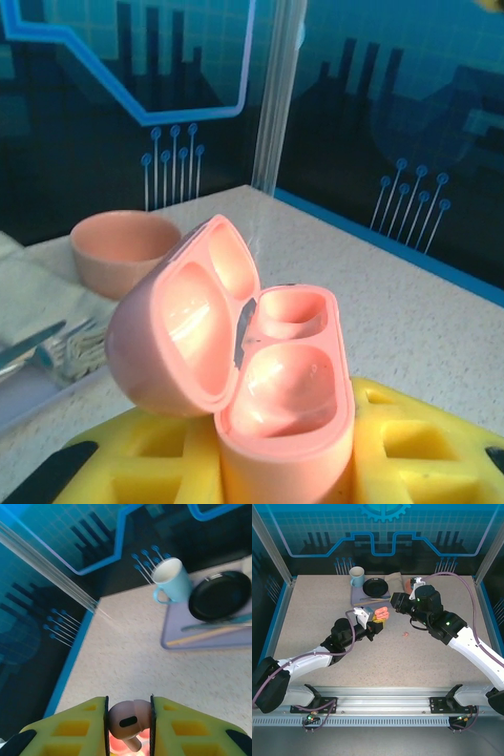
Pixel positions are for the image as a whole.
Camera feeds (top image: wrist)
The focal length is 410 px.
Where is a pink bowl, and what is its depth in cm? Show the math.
Pixel: (122, 247)
Edges: (80, 280), (148, 212)
Span in pixels = √((148 - 80)² + (280 - 212)²) = 96 px
Physical span ≈ 11.4 cm
Depth = focal length · physical span / span in pixels = 410 · 11.4 / 96 = 48.7 cm
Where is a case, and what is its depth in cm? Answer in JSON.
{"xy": [285, 389], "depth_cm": 7.3}
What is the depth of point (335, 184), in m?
0.79
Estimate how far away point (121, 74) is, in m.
0.55
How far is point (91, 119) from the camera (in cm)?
53.8
